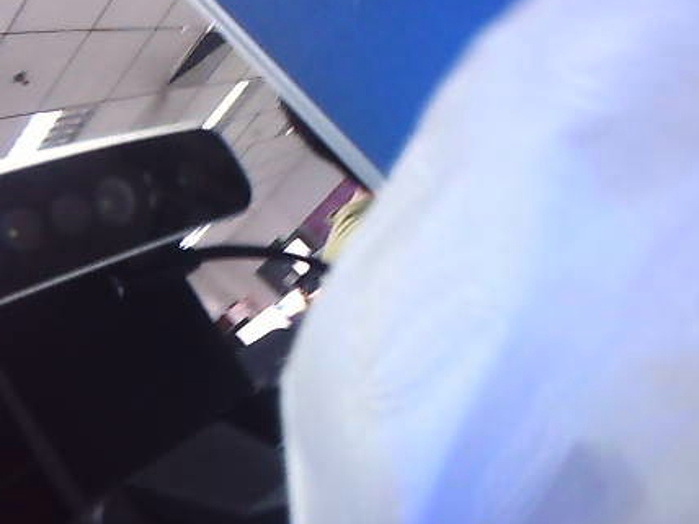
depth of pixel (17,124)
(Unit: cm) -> 405.8 centimetres
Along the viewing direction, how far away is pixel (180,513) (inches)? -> 5.3 inches
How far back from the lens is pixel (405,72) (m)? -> 0.407 metres
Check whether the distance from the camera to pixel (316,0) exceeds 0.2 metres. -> yes
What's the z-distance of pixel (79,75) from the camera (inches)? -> 162.2 inches
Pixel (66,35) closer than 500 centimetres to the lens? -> yes
